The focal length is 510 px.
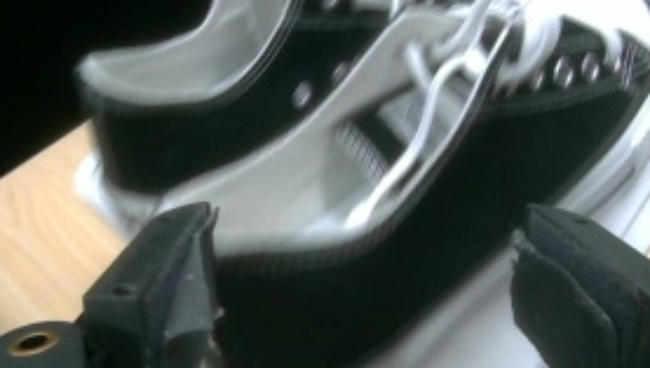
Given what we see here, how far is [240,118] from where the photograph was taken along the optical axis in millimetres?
203

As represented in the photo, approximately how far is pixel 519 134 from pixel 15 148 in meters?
0.927

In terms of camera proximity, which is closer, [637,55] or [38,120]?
[637,55]

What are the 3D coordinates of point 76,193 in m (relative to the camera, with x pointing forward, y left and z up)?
(0.507, 0.250, -0.010)

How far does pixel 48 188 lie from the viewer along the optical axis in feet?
1.702

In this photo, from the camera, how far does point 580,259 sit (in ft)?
0.263

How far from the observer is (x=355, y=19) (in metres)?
0.219

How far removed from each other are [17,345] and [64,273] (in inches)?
16.82

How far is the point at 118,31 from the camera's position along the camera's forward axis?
0.964m

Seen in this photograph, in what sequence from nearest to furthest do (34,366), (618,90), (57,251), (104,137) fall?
1. (34,366)
2. (104,137)
3. (618,90)
4. (57,251)

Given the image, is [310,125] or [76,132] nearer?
[310,125]

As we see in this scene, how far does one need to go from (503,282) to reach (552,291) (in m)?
0.122

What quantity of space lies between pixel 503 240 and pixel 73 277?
0.379 meters

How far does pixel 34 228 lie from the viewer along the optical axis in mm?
484

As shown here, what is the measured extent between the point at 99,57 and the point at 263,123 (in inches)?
2.59

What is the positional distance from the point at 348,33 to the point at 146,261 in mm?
165

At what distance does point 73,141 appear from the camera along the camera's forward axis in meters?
0.563

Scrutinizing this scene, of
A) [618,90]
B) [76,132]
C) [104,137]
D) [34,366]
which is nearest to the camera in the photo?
[34,366]

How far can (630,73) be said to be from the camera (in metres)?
0.217

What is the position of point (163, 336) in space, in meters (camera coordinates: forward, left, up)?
(0.073, 0.024, -0.022)

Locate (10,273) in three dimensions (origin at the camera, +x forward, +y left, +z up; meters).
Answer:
(0.452, 0.284, -0.081)

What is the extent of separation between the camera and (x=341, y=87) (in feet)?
0.706

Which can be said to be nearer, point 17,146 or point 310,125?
point 310,125
